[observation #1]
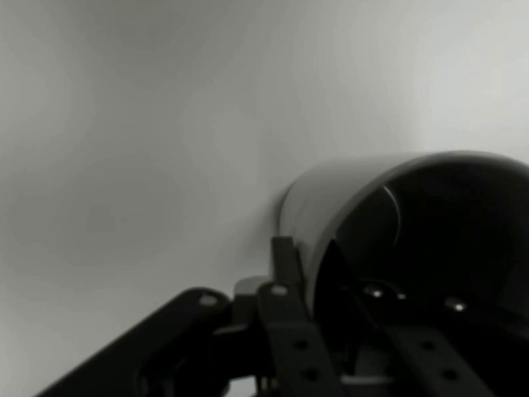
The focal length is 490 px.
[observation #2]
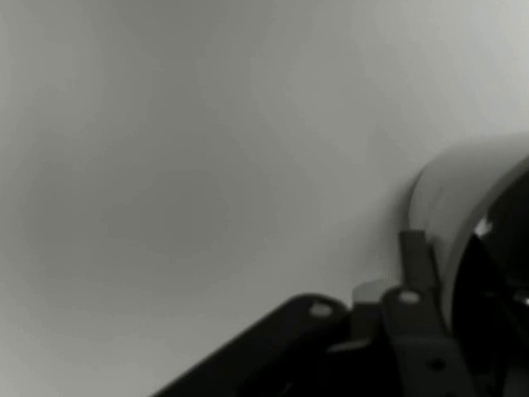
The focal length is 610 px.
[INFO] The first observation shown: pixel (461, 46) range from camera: 25.7 centimeters
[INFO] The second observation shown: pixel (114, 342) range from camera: 27.5 centimeters
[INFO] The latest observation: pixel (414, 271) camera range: 14.1 centimeters
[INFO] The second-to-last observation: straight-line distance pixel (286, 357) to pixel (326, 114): 18.1 centimeters
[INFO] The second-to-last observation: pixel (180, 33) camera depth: 24.8 centimeters
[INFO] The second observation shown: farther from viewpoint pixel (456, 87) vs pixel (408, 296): pixel (456, 87)
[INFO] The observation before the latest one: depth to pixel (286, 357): 9.4 centimeters
